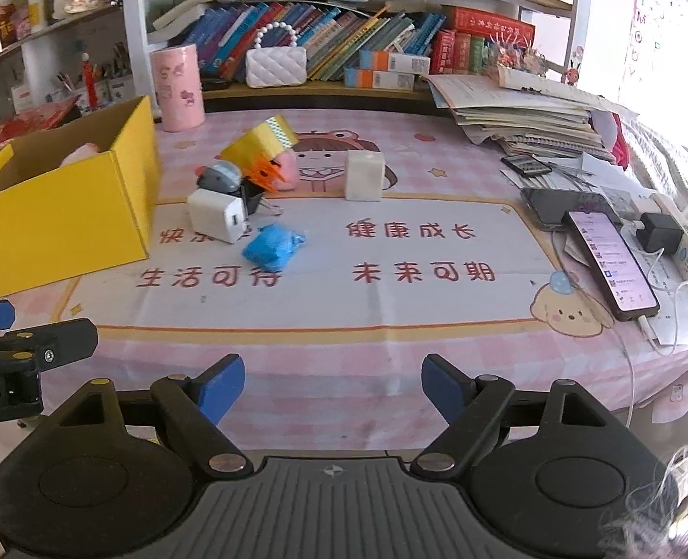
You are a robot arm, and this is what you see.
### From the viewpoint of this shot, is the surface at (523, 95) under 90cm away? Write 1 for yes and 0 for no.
1

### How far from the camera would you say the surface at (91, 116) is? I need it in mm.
The surface at (91, 116) sits about 350mm away.

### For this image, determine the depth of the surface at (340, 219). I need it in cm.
Its depth is about 36.7cm.

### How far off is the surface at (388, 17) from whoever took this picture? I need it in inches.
I'd say 23.9in.

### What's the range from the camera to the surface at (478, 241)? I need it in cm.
That's 35.5cm.

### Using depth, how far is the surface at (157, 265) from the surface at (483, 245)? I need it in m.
My estimate is 0.327m.

